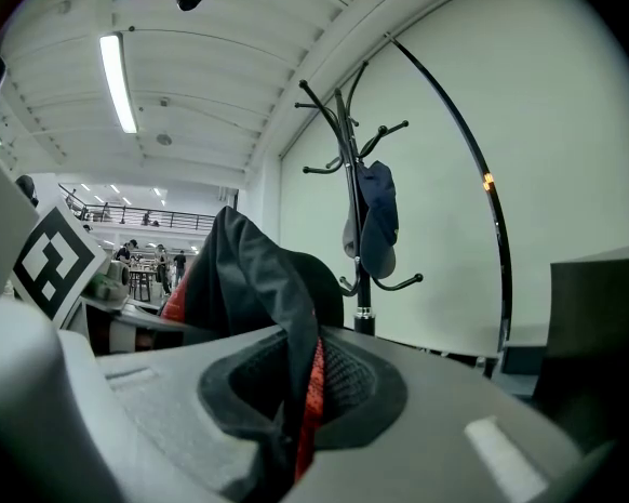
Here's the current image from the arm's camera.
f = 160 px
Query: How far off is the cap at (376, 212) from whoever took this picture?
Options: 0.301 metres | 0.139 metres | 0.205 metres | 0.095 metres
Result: 0.301 metres
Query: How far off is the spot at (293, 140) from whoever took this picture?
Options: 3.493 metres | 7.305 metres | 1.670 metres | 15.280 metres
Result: 1.670 metres
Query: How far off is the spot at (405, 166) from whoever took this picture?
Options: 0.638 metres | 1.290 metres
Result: 0.638 metres
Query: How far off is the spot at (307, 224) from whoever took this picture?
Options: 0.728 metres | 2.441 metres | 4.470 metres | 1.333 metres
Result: 1.333 metres
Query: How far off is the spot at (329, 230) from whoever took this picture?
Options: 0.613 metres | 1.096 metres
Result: 1.096 metres
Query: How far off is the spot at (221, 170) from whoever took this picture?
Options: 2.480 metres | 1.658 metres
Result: 2.480 metres
